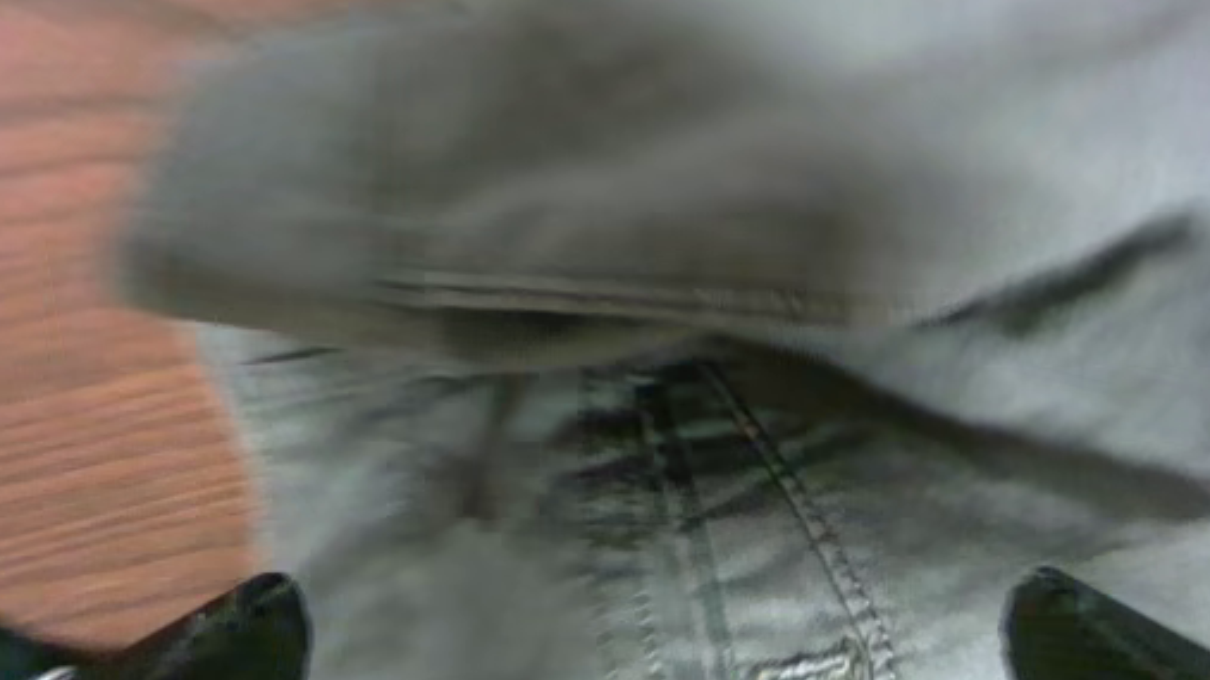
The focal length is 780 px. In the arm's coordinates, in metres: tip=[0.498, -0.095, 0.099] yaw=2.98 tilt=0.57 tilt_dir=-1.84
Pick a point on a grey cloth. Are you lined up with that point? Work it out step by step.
Grey cloth: at (793, 266)
Where the gripper would land: (628, 515)
Offset right in the picture: about 0.043 m
Offset up in the picture: about 0.066 m
Picture right, in the arm's axes = (cos(yaw), sin(yaw)) = (cos(2.98), sin(2.98)) = (-0.987, 0.161)
Picture up, in the arm's axes = (-sin(yaw), cos(yaw)) = (-0.161, -0.987)
Move = offset right * picture right + offset up * picture up = 0.043 * (-0.987, 0.161) + 0.066 * (-0.161, -0.987) = (-0.053, -0.058) m
New position = tip + move = (0.498, -0.095) + (-0.053, -0.058) = (0.445, -0.153) m
Distance to move = sqrt((-0.053)^2 + (-0.058)^2) = 0.079 m
Lined up (within 0.02 m)? 0.079 >= 0.02, so no
